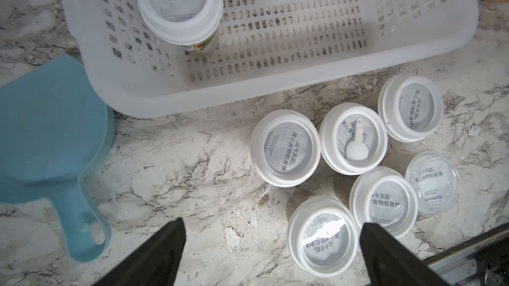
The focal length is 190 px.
Which side of the frame should the arm head for if it wants to avoid the yogurt cup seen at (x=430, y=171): right or left?
1. left
2. right
1. left
Sweeping your eyes across from the left edge, would the yogurt cup be seen before or after the midpoint?
1. after
2. before
1. after
